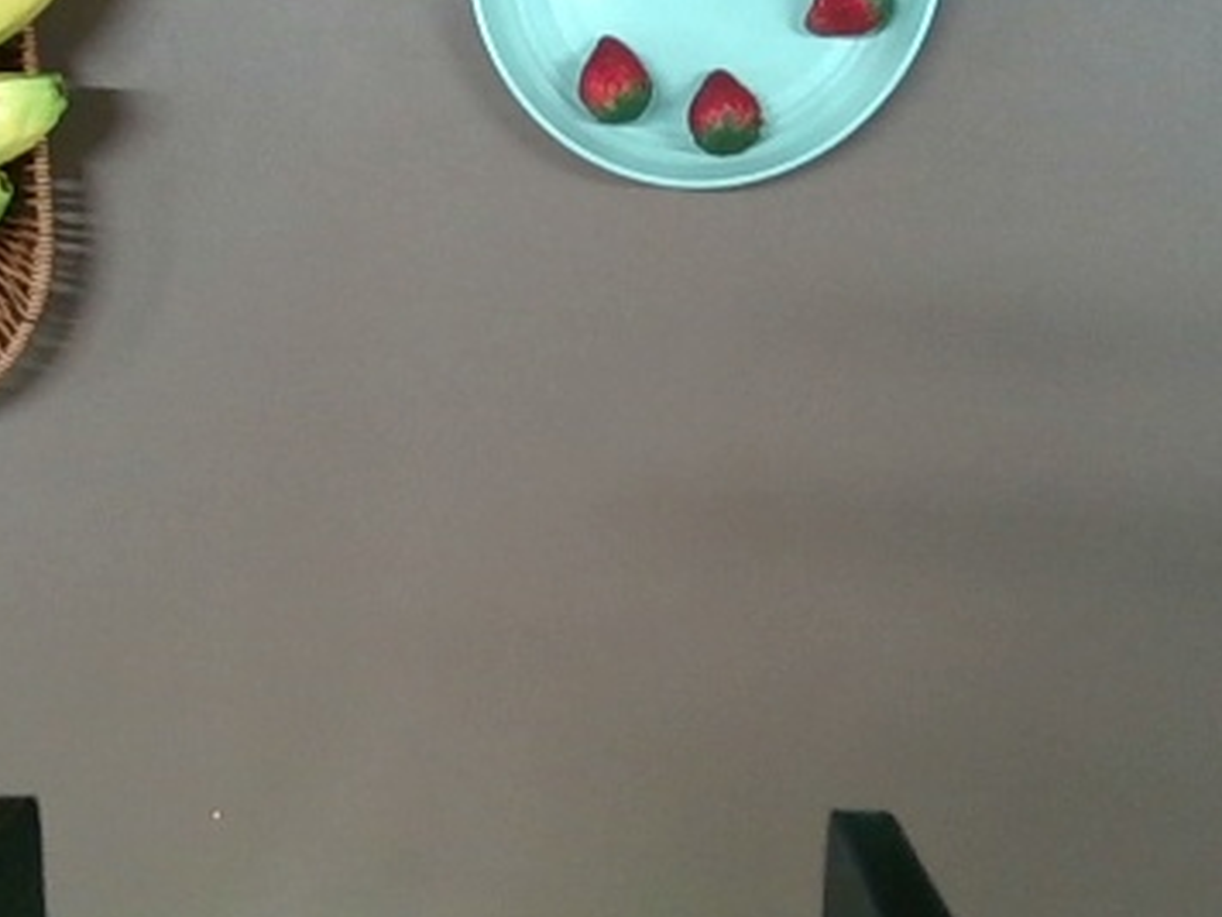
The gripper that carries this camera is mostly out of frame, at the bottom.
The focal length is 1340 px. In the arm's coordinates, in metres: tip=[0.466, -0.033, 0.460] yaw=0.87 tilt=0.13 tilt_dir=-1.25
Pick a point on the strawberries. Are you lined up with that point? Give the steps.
Strawberries: at (725, 111)
Going straight down, the gripper lands at: (562, 321)
Gap right in the image ~ 0.071 m
Gap up in the image ~ 0.094 m
Image right, in the arm's axes = (cos(yaw), sin(yaw)) = (cos(0.87), sin(0.87)) = (0.645, 0.764)
Image up, in the arm's axes = (-sin(yaw), cos(yaw)) = (-0.764, 0.645)
Move = gap right * image right + gap up * image up = 0.071 * (0.645, 0.764) + 0.094 * (-0.764, 0.645) = (-0.026, 0.115) m
Target = tip + move = (0.466, -0.033) + (-0.026, 0.115) = (0.440, 0.082) m
Length of the move = sqrt((-0.026)**2 + 0.115**2) = 0.118 m
Lined up (within 0.02 m)? 0.118 >= 0.02, so no
